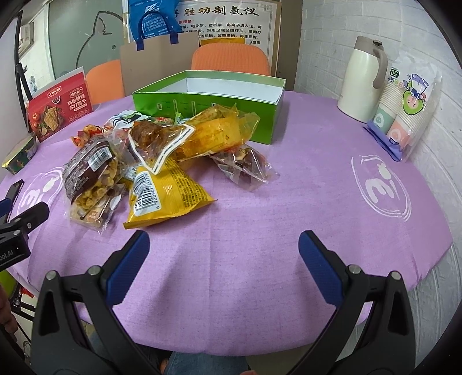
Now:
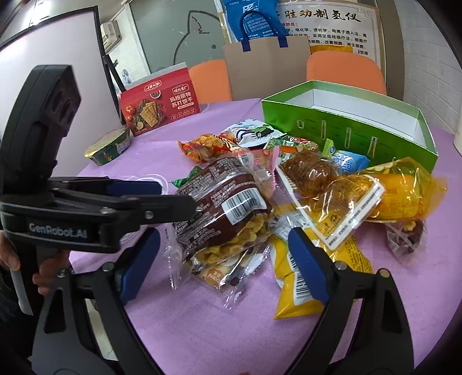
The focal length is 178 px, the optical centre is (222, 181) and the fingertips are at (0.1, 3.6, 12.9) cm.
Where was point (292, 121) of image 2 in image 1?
[154, 105]
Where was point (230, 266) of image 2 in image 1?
[101, 206]
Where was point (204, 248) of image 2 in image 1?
[81, 193]
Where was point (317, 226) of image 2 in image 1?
[147, 163]
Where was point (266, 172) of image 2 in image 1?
[120, 139]
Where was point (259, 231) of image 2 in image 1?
[114, 177]
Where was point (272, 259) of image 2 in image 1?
[129, 197]
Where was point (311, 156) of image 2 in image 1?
[146, 122]
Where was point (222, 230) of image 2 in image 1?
[89, 176]
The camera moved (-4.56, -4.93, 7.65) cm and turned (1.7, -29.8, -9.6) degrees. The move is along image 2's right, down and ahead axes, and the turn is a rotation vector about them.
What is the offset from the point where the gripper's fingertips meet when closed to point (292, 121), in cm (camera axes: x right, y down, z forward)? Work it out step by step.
Match in image 1: (154, 105)
Lens distortion: too large to triangulate
Depth by eye ≈ 23.8 cm
Right of the camera ≈ 10.4 cm
Down from the camera ≈ -8.9 cm
Offset = (right, down, depth) − fingertips = (10.4, -8.9, 23.8) − (0.1, 3.6, 12.9) = (10.3, -12.5, 10.9) cm
Would closing now pinch that exact spot? no
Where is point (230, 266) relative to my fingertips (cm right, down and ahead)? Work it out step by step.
Match in image 1: (101, 206)
Lens distortion: too large to triangulate
Depth by eye ≈ 13.0 cm
Right of the camera ≈ 0.6 cm
Down from the camera ≈ 6.8 cm
Offset = (right, down, depth) − fingertips = (0.6, 6.8, 13.0) − (0.1, 3.6, 12.9) = (0.5, 3.2, 0.1) cm
Would closing now pinch that exact spot? no
